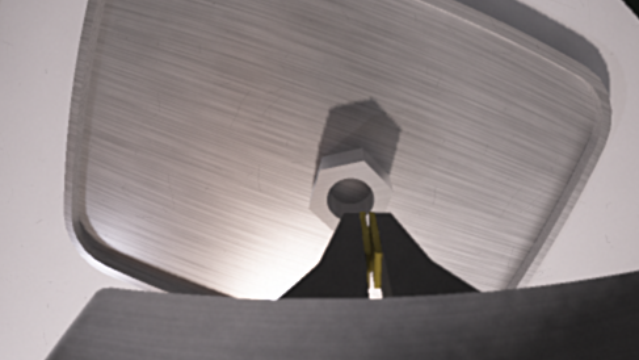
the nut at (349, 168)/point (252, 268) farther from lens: Point (252, 268).
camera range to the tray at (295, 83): 21 centimetres.
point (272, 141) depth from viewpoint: 22 centimetres.
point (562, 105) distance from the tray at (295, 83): 15 centimetres.
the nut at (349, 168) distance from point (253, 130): 6 centimetres.
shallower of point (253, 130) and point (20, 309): Point (253, 130).
